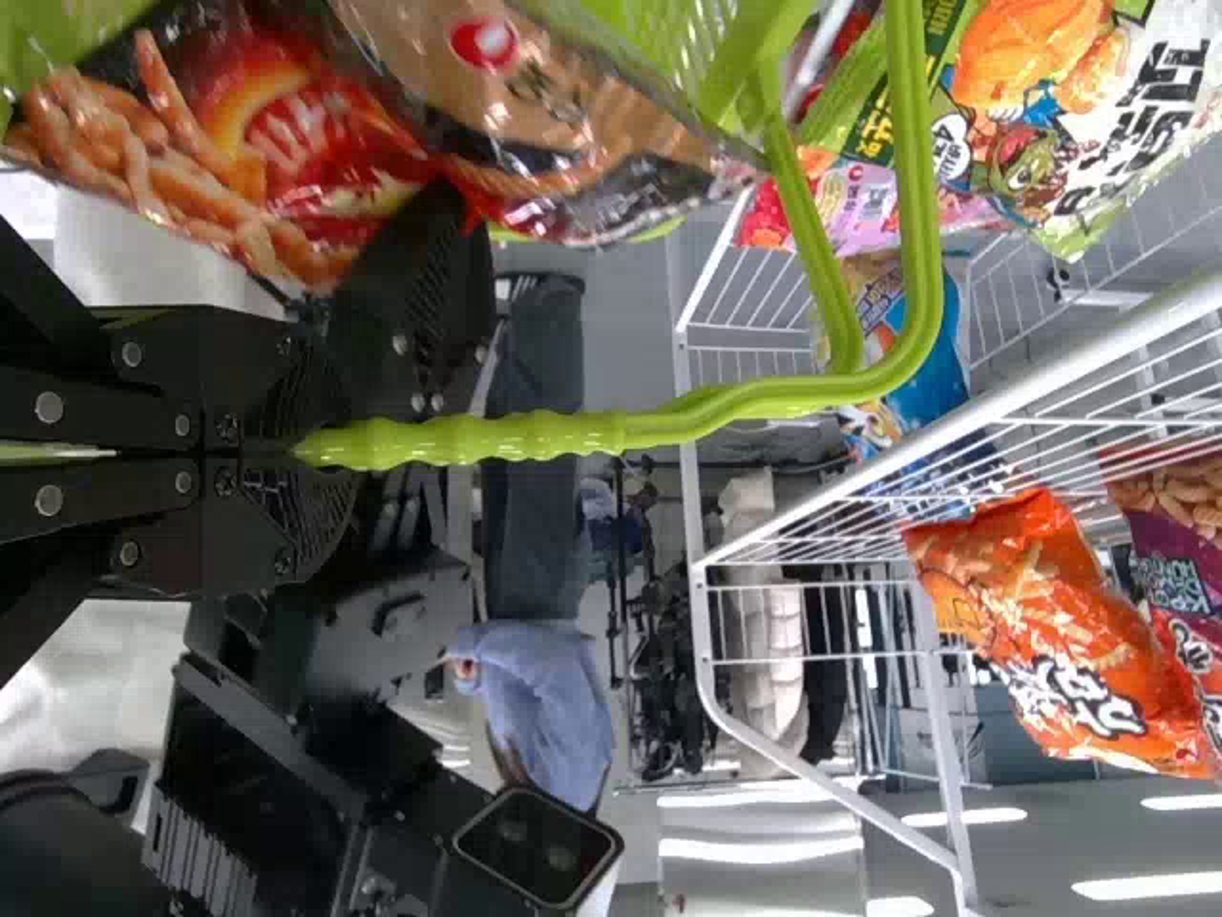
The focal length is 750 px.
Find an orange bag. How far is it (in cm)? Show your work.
Location: (1012, 577)
Opposite edges: (969, 520), (1151, 770)
Apparent size = sqrt((1151 - 969)^2 + (770 - 520)^2) = 309 px
Actual size ≈ 19.9 cm
Depth = focal length * actual size / apparent size = 750 * 19.9 / 309 = 48.3 cm
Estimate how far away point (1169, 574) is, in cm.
42.1
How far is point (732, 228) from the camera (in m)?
0.644
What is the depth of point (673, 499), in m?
3.564
